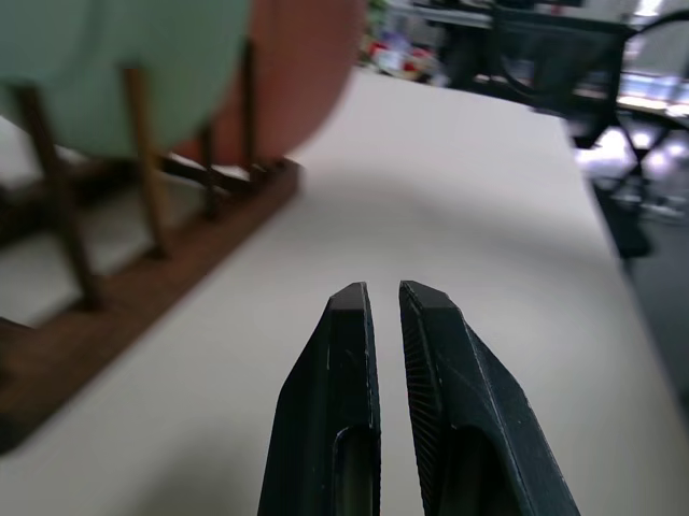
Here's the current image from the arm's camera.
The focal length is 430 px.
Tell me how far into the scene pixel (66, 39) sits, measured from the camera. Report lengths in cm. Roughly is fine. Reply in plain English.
Pixel (66, 39) lies at roughly 16cm from the camera.
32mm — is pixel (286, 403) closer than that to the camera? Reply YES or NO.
NO.
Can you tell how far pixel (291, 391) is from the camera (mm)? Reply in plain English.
From the lens, pixel (291, 391) is about 68mm away.
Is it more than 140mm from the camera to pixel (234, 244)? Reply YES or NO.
YES.
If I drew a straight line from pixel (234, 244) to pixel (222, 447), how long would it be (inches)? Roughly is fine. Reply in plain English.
The segment joining pixel (234, 244) and pixel (222, 447) has a length of 5in.
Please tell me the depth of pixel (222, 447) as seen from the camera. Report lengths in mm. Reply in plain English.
Seen from the camera, pixel (222, 447) lies at a depth of 138mm.
